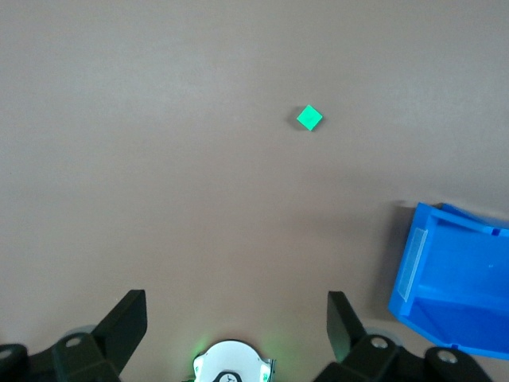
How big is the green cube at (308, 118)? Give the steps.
Real size ~ 3.8 cm
Edge pixels: (303, 125), (316, 110)
Apparent size = sqrt((316 - 303)**2 + (125 - 110)**2) = 20 px
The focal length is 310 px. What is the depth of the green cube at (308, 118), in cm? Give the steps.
Distance from the camera = focal length * real size / apparent size = 310 * 3.8 / 20 = 58.9 cm
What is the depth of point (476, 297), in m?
0.684
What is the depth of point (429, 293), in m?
0.689
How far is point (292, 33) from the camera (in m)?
0.591
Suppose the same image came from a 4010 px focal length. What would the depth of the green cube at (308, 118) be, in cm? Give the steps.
Distance from the camera = focal length * real size / apparent size = 4010 * 3.8 / 20 = 761.9 cm
